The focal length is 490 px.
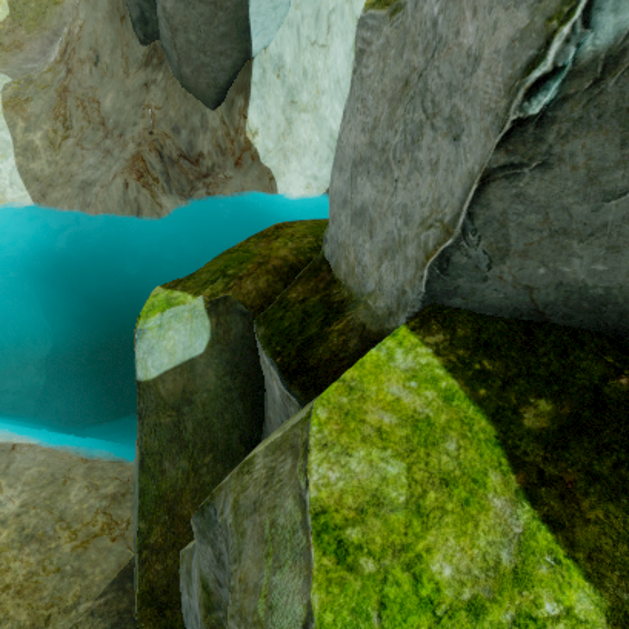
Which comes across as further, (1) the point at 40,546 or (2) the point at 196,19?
(2) the point at 196,19

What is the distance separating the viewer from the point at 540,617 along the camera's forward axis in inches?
103

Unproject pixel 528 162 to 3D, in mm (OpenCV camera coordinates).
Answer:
(1268, -900, 3214)

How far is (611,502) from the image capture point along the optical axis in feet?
10.1

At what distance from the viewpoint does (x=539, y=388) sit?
11.9ft

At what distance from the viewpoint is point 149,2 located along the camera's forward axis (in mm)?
20032

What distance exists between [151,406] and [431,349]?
5390mm

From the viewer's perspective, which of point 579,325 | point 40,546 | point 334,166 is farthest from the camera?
point 40,546

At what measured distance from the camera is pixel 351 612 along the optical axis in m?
2.56

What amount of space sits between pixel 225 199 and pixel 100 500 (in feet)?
48.4

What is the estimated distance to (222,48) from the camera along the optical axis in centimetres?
1980

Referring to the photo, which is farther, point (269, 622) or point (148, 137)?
point (148, 137)

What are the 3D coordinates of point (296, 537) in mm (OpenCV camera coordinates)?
(-122, 1383, 2936)

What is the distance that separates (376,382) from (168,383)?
4810mm

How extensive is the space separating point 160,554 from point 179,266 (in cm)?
1483

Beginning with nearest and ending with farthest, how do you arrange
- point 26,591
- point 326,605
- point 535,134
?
point 326,605 < point 535,134 < point 26,591

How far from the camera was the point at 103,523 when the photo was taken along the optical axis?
31.6ft

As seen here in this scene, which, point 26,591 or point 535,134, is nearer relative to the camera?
point 535,134

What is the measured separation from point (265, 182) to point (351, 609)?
20.8 meters

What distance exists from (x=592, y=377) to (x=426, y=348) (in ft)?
3.64

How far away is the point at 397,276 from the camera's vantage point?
457 centimetres

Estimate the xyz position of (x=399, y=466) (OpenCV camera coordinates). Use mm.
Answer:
(531, 992, 3170)

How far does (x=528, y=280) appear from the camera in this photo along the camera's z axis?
148 inches
